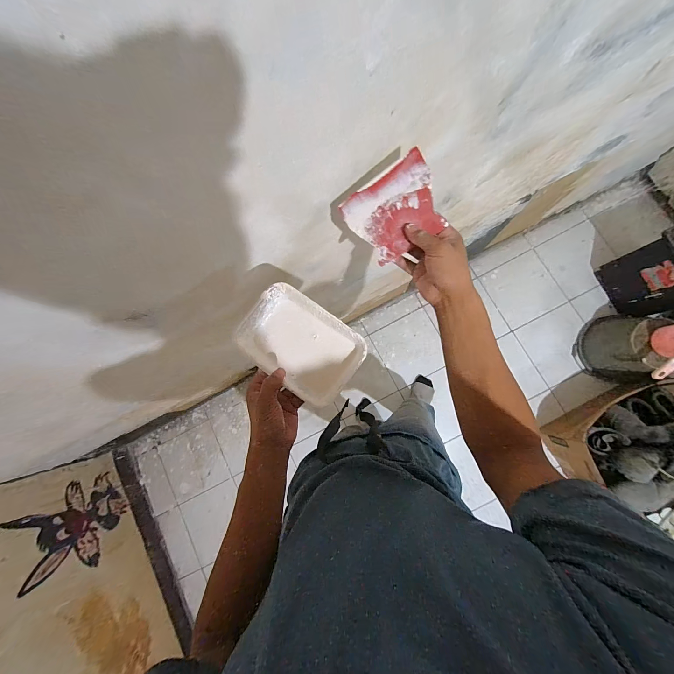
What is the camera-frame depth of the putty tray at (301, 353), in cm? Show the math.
Edges: (251, 309), (349, 381)
Physical size across the view: about 17.5 cm
Size in the image = sqrt((349 - 251)^2 + (381 - 309)^2) = 122 px
Focal length: about 290 px
Depth = focal length * physical size / size in the image = 290 * 17.5 / 122 = 41.6 cm
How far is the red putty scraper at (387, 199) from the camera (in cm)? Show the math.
Edges: (349, 229), (429, 168)
Physical size across the view: about 14.2 cm
Size in the image = sqrt((429 - 349)^2 + (229 - 168)^2) = 101 px
Depth = focal length * physical size / size in the image = 290 * 14.2 / 101 = 40.8 cm
